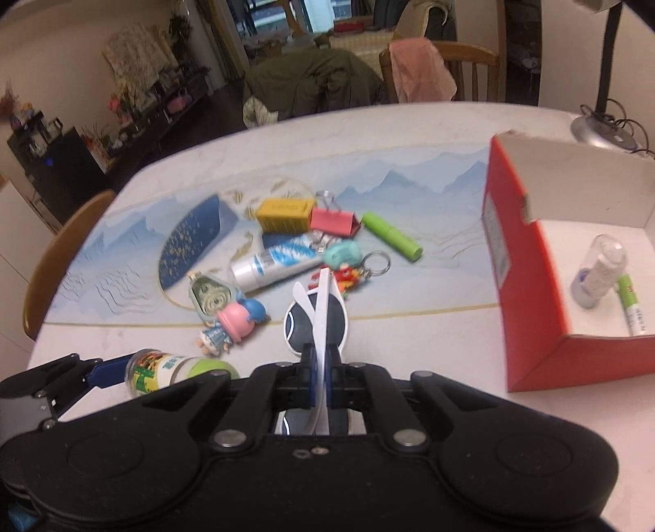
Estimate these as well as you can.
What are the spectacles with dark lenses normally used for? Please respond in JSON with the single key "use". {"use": "shielding the eyes from bright sunlight"}
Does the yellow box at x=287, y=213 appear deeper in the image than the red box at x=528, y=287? yep
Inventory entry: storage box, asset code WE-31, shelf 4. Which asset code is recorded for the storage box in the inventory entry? WE-31
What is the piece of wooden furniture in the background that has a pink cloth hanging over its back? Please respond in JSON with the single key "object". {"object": "chair"}
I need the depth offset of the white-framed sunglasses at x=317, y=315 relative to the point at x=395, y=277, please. Around -156 millimetres, I think.
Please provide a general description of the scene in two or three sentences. A black gripper extends over a pale tabletop decorated with a blue mountain design, where assorted small items are gathered near the centre. An open box containing a few items stands to the right. Chairs with garments and cloth draped over them, along with household furnishings, are visible in the background.
